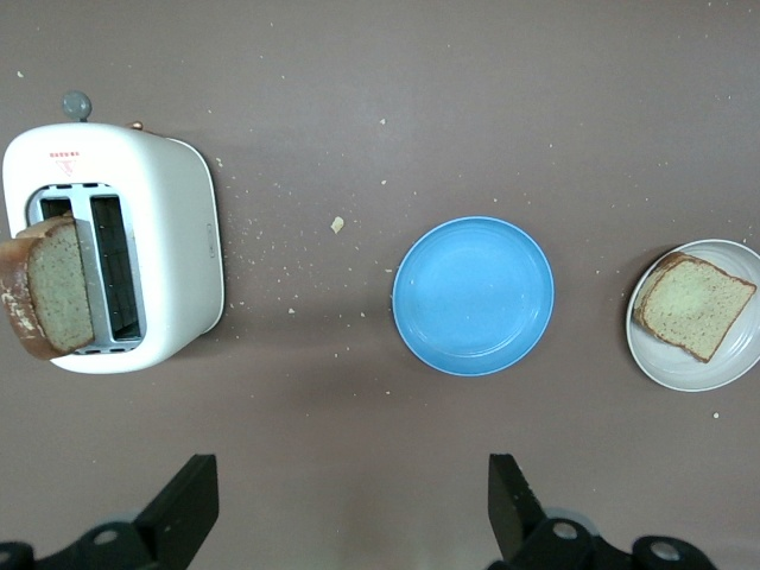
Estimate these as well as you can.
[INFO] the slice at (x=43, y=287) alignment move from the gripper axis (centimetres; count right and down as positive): [-24.9, -4.8]
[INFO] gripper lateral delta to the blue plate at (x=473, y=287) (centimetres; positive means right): 12.2
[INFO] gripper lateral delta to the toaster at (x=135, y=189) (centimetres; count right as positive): -20.3
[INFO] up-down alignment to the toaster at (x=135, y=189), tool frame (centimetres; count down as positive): -12.8
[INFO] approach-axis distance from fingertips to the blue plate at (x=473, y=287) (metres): 0.420
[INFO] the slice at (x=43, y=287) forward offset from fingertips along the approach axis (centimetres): 18.6
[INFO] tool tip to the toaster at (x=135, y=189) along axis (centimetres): 23.9
